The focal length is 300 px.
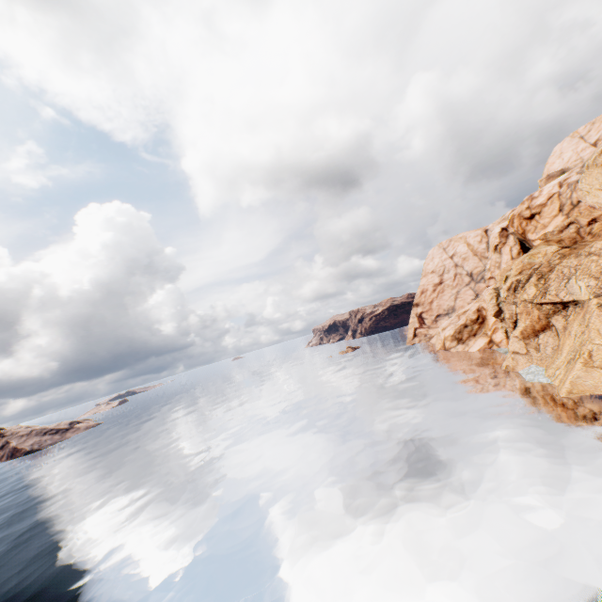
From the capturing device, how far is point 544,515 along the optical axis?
664 inches

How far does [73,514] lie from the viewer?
36.9m

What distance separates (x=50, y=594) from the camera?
904 inches

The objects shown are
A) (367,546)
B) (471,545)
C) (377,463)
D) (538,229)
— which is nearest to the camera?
(471,545)

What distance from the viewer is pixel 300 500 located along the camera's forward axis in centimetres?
2548

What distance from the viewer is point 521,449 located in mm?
23516

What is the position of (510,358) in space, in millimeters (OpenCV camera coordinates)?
(29377, 8120, 42250)

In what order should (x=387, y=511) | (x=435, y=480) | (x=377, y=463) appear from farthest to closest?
(x=377, y=463) > (x=435, y=480) > (x=387, y=511)

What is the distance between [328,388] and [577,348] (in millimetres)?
41332

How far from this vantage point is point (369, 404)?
45156mm

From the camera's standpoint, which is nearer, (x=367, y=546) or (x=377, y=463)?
(x=367, y=546)

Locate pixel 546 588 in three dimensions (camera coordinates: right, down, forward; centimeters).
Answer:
(1074, 1260, 1320)

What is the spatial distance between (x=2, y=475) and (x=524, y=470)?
111 meters

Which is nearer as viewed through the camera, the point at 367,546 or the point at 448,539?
the point at 448,539

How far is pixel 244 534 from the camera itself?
2320 cm

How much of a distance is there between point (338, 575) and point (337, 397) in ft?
125

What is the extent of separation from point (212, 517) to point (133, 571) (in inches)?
252

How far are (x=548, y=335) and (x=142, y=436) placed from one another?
81.8 metres

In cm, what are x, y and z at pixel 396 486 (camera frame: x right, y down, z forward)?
(744, 1447, 2345)

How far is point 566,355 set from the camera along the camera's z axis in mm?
33594

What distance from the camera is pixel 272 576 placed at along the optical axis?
18.3 meters

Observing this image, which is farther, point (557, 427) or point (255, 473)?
point (255, 473)

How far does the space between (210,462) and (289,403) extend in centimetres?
2204
